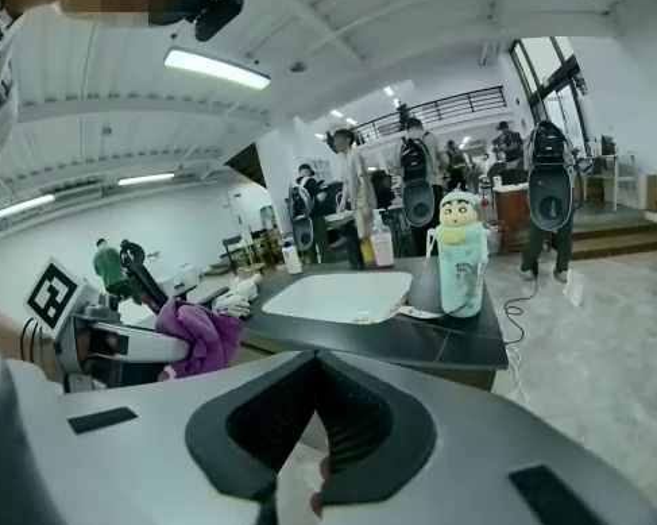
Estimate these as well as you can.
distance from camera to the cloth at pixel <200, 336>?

Roughly 0.177 meters from the viewpoint.

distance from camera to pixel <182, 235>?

Roughly 4.349 meters from the viewpoint.

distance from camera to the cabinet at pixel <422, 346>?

Roughly 0.315 meters from the viewpoint.

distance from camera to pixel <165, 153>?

Roughly 2.942 meters from the viewpoint.

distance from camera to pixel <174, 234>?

Roughly 4.189 meters from the viewpoint.

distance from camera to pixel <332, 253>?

Roughly 2.969 meters from the viewpoint.

